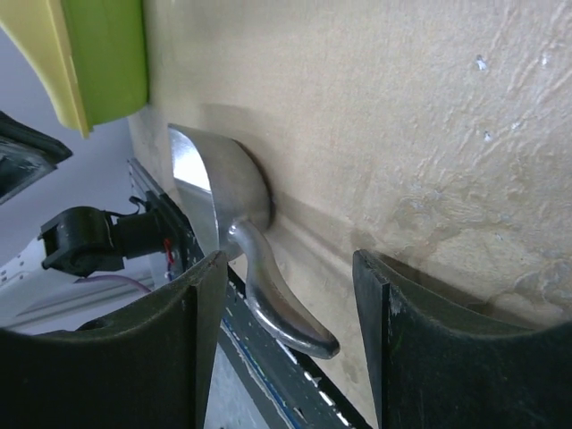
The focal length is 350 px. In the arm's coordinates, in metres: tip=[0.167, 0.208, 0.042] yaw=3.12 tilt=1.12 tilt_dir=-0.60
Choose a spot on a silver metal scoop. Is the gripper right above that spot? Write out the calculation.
Silver metal scoop: pixel (221, 187)
Spot straight below the gripper: (349, 239)
Error right in the picture ≈ -0.067 m
Error up in the picture ≈ 0.014 m
Picture right, in the arm's axes = (cos(yaw), sin(yaw)) = (cos(3.12), sin(3.12)) = (-1.000, 0.022)
Picture up, in the arm's axes = (-sin(yaw), cos(yaw)) = (-0.022, -1.000)
Move = error right × picture right + error up × picture up = -0.067 × (-1.000, 0.022) + 0.014 × (-0.022, -1.000) = (0.067, -0.015) m
Target = tip + move = (0.167, 0.208) + (0.067, -0.015) = (0.234, 0.193) m
Distance to move = √(0.067² + (-0.015)²) = 0.069 m
Lined up (within 0.02 m)? 0.069 ≥ 0.02, so no
